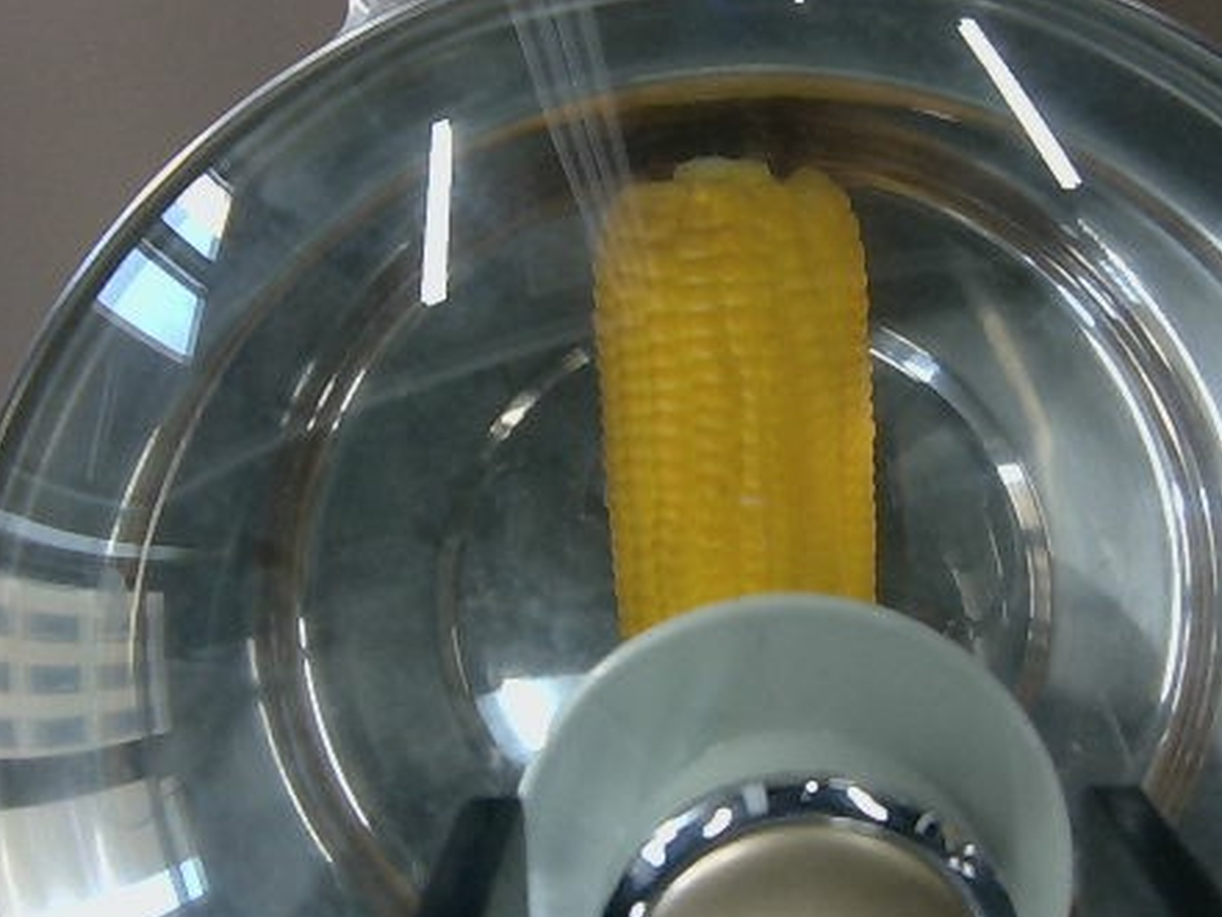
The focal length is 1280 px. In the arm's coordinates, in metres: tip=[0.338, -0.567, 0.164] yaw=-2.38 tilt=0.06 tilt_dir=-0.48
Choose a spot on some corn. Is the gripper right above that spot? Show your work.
Corn: at (730, 264)
Spot straight below the gripper: (799, 846)
Error right in the image ≈ -0.008 m
Error up in the image ≈ 0.075 m
Image right, in the arm's axes = (cos(yaw), sin(yaw)) = (cos(-2.38), sin(-2.38)) = (-0.724, -0.690)
Image up, in the arm's axes = (-sin(yaw), cos(yaw)) = (0.690, -0.724)
Move = error right × image right + error up × image up = -0.008 × (-0.724, -0.690) + 0.075 × (0.690, -0.724) = (0.058, -0.049) m
Target = tip + move = (0.338, -0.567) + (0.058, -0.049) = (0.396, -0.616) m
Distance to move = √(0.058² + (-0.049)²) = 0.076 m
Lined up (within 0.02 m)? 0.076 ≥ 0.02, so no
